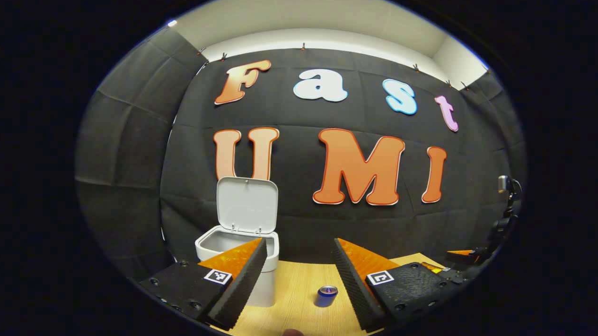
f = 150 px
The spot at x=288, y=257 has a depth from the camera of 25 inches.
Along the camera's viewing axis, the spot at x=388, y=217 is 22 inches out.
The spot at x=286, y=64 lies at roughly 27 inches from the camera.
